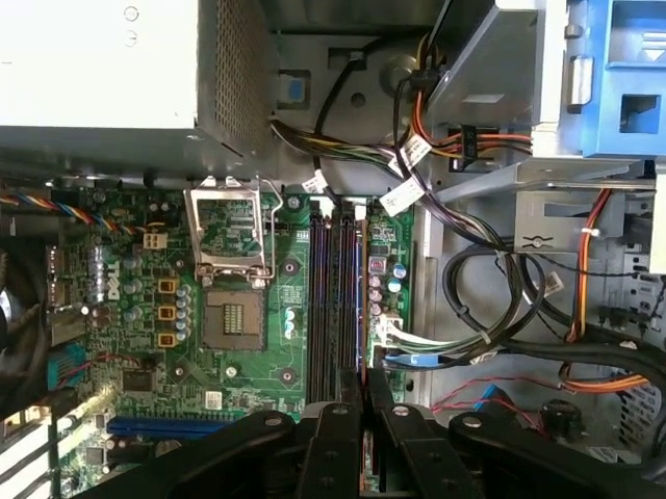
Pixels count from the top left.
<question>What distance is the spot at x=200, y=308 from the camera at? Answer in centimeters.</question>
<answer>28.2 centimeters</answer>
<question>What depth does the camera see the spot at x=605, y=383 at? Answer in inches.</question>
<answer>9.2 inches</answer>
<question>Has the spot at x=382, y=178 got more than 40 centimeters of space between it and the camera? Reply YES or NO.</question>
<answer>NO</answer>
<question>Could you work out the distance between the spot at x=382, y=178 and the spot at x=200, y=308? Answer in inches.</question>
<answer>6.0 inches</answer>
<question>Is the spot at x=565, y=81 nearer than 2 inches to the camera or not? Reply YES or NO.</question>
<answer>NO</answer>
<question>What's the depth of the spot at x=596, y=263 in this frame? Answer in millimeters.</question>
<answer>286 millimeters</answer>
